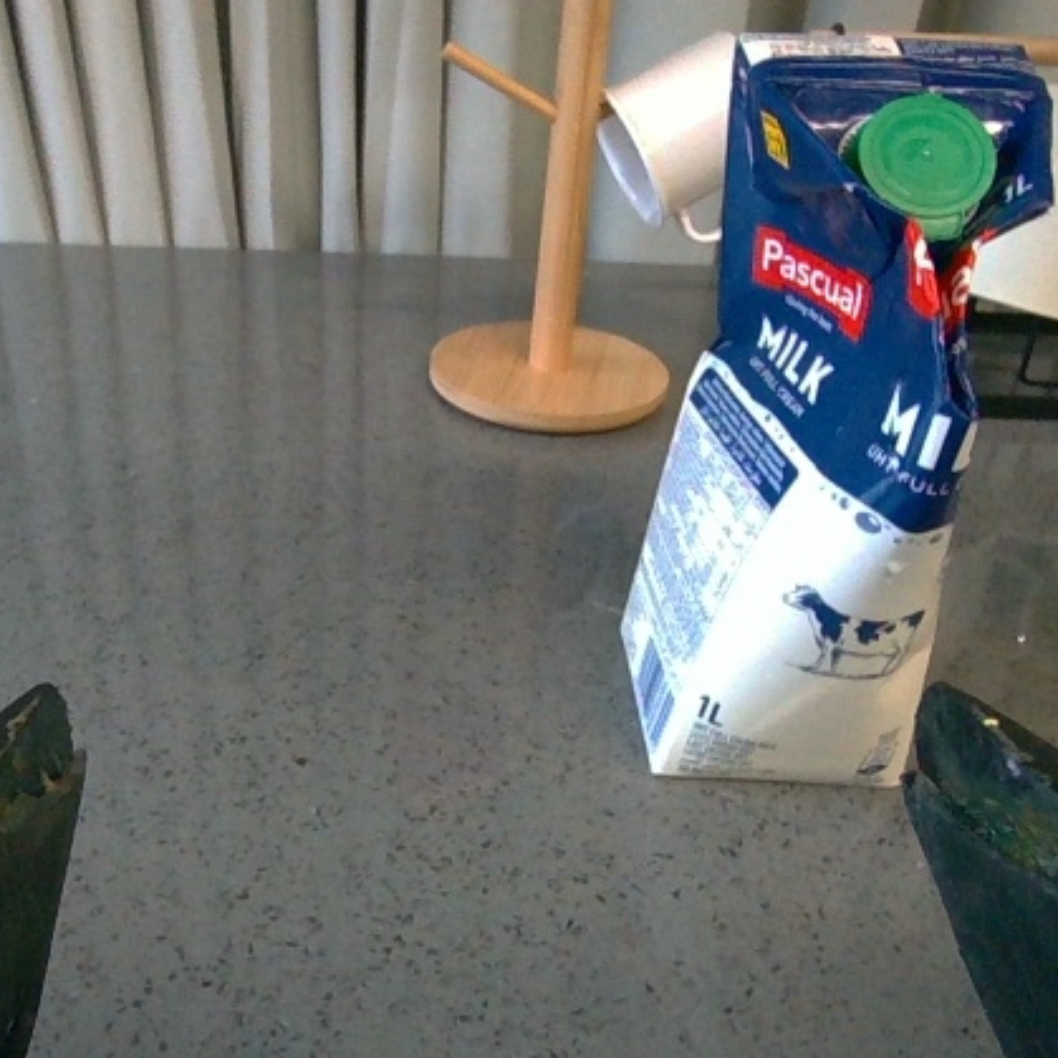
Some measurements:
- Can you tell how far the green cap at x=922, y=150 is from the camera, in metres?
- 0.219 metres.
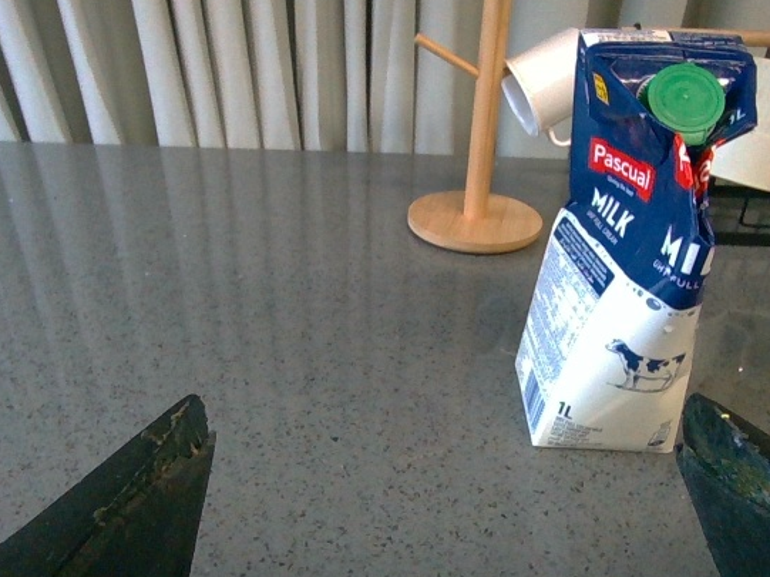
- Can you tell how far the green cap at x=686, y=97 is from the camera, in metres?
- 0.219 metres.
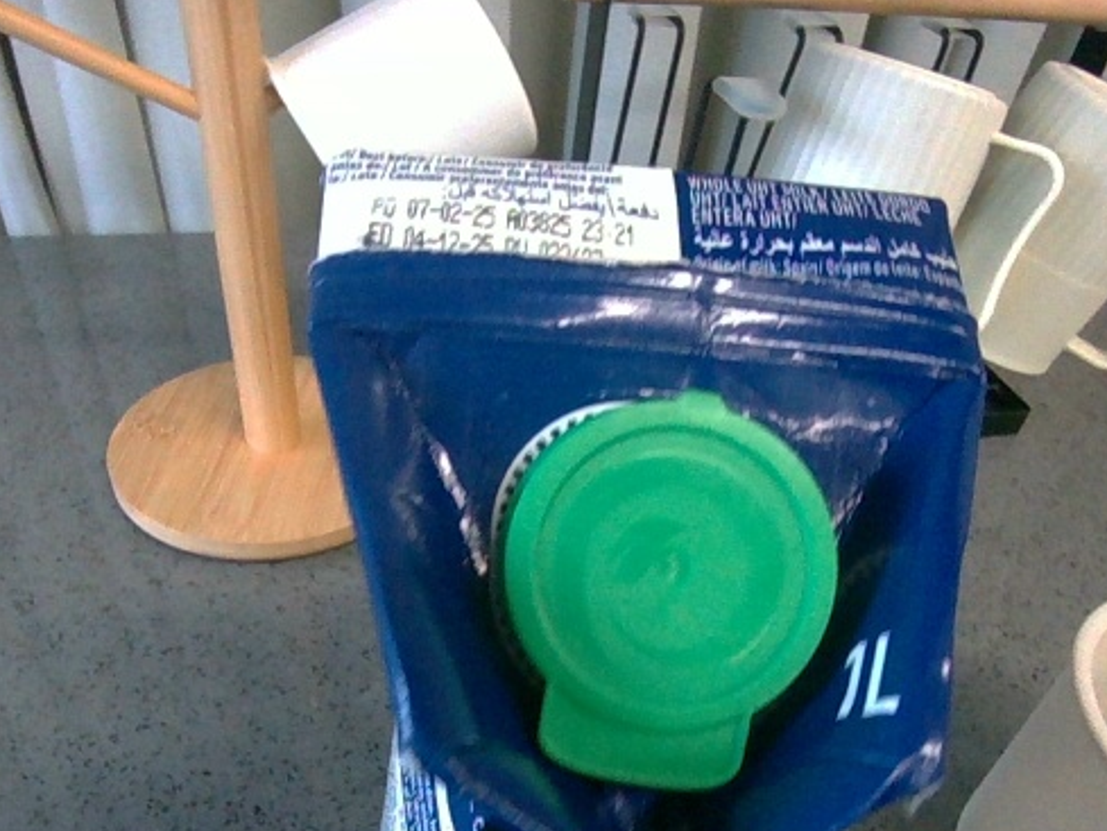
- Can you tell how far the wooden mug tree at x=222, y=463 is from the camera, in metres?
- 0.353 metres.
